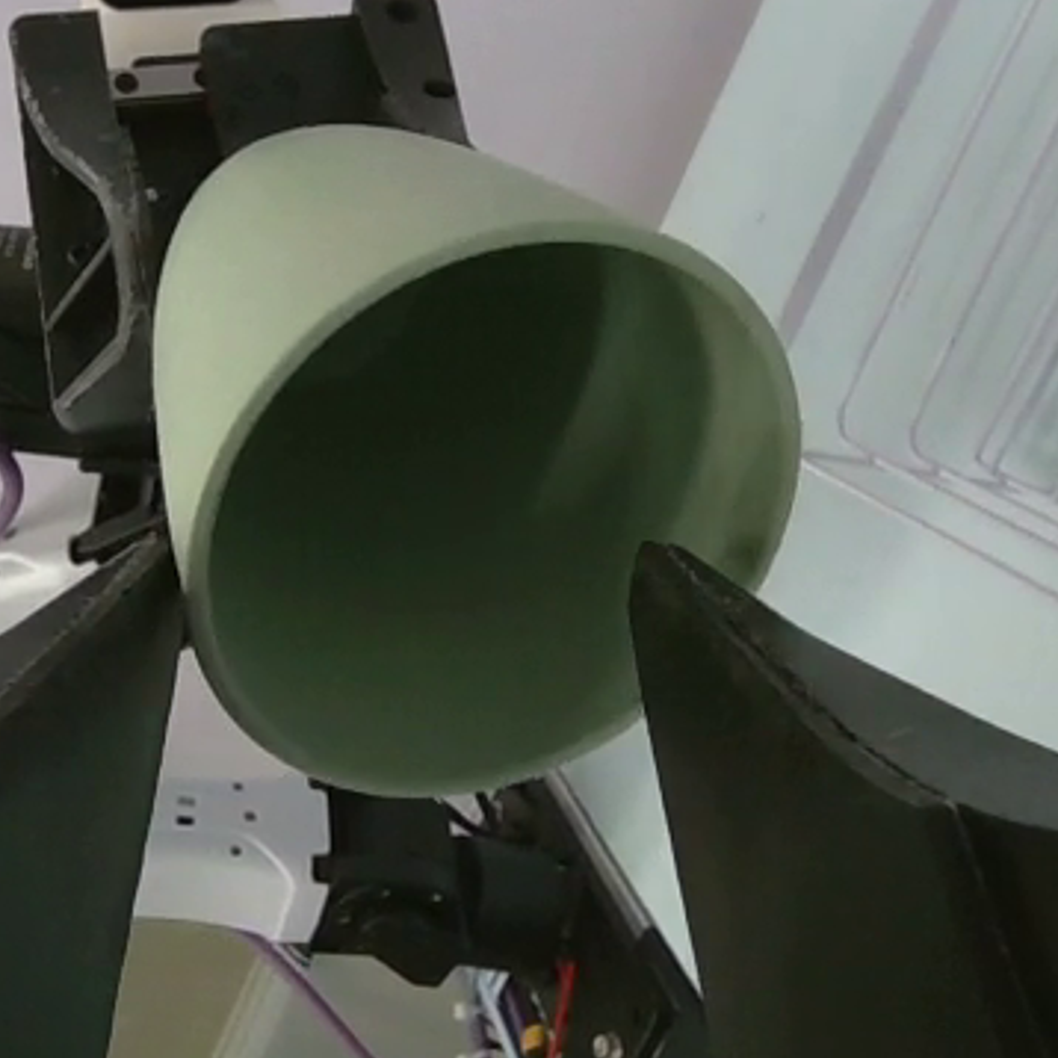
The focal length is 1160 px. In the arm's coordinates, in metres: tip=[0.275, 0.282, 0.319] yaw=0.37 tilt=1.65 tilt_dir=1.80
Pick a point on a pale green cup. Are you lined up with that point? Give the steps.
Pale green cup: at (444, 385)
Where the gripper would land, going straight down: (606, 631)
Offset right in the image ≈ -0.012 m
Offset up in the image ≈ 0.056 m
Image right, in the arm's axes = (cos(yaw), sin(yaw)) = (cos(0.37), sin(0.37)) = (0.932, 0.362)
Image up, in the arm's axes = (-sin(yaw), cos(yaw)) = (-0.362, 0.932)
Move = offset right · image right + offset up · image up = -0.012 · (0.932, 0.362) + 0.056 · (-0.362, 0.932) = (-0.031, 0.048) m
Goal = tip + move = (0.275, 0.282) + (-0.031, 0.048) = (0.244, 0.330) m
Length of the move = √((-0.031)² + 0.048²) = 0.057 m
Lined up (within 0.02 m)? 0.057 ≥ 0.02, so no
